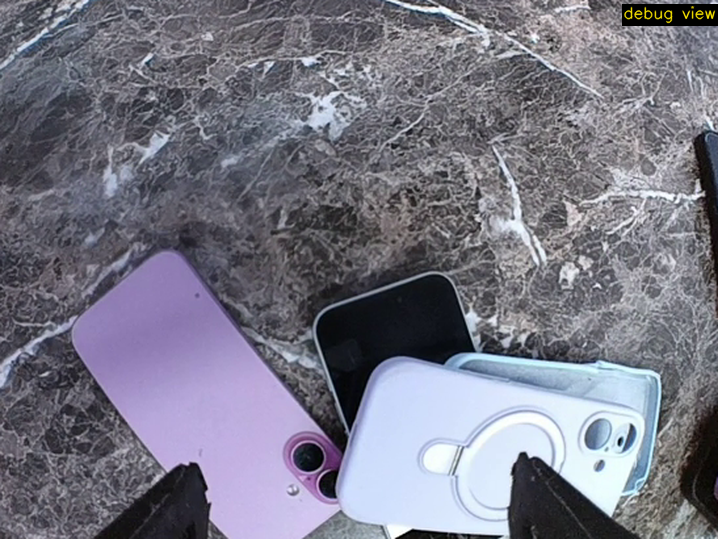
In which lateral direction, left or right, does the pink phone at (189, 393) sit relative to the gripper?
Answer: left
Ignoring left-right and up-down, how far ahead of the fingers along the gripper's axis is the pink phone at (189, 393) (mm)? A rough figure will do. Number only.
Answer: 81
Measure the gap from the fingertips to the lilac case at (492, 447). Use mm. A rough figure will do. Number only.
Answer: 108
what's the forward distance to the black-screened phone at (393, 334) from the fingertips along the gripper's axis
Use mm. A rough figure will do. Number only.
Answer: 106
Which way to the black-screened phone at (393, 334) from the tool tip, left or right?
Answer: right
